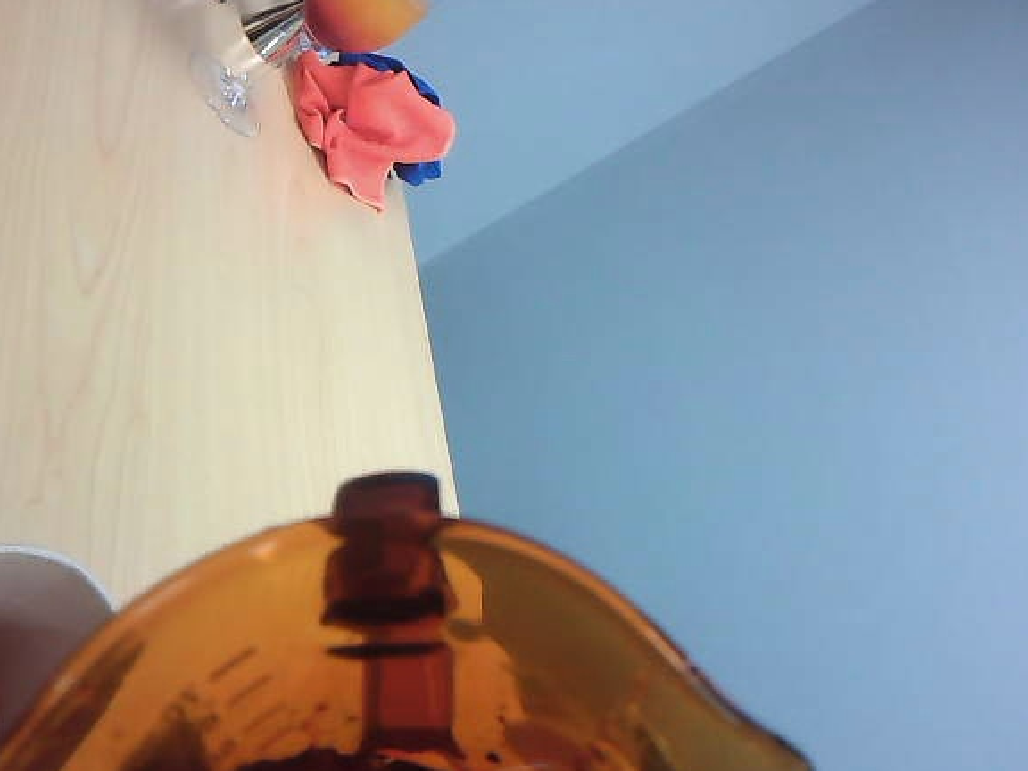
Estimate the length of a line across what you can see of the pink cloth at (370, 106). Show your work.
Physical size ≈ 10.9 cm
Endpoints: (325, 157), (401, 74)
Apparent size = √((401 - 325)² + (157 - 74)²) = 113 px
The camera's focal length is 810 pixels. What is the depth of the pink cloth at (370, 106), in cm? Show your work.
Distance from the camera = focal length × physical size / apparent size = 810 × 10.9 / 113 = 78.1 cm
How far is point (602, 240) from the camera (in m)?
2.238
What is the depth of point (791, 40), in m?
2.180
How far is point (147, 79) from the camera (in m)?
0.590
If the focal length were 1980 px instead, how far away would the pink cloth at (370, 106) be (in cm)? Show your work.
Distance from the camera = focal length × physical size / apparent size = 1980 × 10.9 / 113 = 191.0 cm
